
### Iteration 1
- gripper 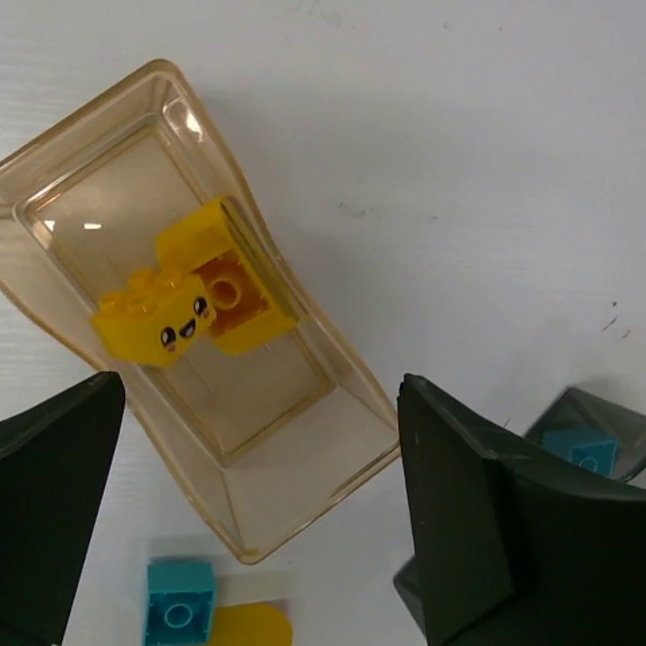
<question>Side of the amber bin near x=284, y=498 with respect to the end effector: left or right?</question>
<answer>Right.</answer>

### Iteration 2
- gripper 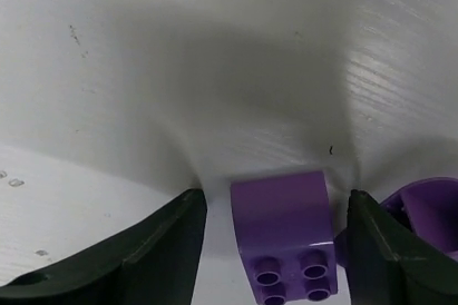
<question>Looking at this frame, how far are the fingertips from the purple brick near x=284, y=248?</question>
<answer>20 millimeters.</answer>
